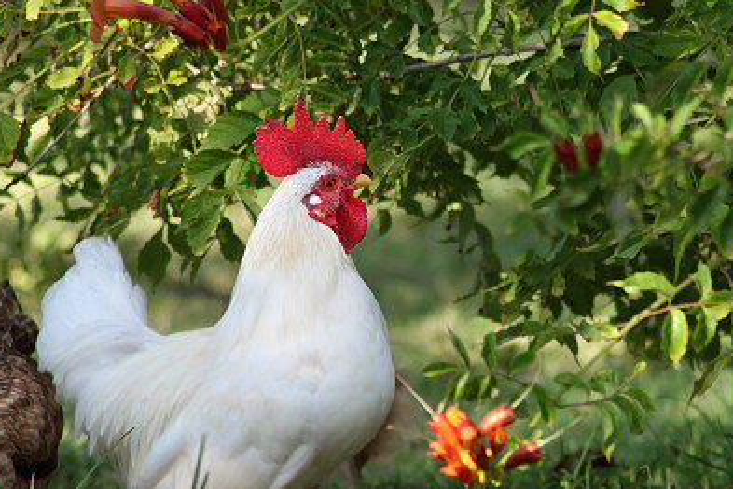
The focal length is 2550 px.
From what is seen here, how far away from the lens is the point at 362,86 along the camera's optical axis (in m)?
6.89

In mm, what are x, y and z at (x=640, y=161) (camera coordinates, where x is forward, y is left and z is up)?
(4172, -449, 136)

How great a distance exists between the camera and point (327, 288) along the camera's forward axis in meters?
6.68

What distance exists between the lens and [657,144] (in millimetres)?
4253

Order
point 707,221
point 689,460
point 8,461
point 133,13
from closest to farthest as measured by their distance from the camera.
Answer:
1. point 707,221
2. point 133,13
3. point 8,461
4. point 689,460

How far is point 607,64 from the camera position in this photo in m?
6.66

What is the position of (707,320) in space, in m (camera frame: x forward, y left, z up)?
(5.36, -0.72, -0.16)

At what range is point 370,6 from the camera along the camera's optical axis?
23.3 ft

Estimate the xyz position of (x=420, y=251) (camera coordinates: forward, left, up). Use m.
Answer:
(20.30, -0.43, -0.05)

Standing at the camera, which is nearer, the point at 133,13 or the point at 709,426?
the point at 133,13

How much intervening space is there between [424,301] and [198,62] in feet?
32.3

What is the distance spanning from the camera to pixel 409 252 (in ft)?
66.3

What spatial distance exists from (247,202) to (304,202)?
160 mm

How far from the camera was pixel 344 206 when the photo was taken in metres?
6.84

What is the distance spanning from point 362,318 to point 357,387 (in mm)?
237

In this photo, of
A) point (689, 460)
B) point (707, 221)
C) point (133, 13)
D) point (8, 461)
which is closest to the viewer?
point (707, 221)

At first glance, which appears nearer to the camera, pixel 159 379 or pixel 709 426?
pixel 159 379

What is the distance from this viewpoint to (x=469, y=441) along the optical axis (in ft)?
16.7

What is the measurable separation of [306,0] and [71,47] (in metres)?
1.08

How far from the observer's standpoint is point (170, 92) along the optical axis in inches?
300

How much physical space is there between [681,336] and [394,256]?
15.0 meters

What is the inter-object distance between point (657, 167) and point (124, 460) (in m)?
3.56
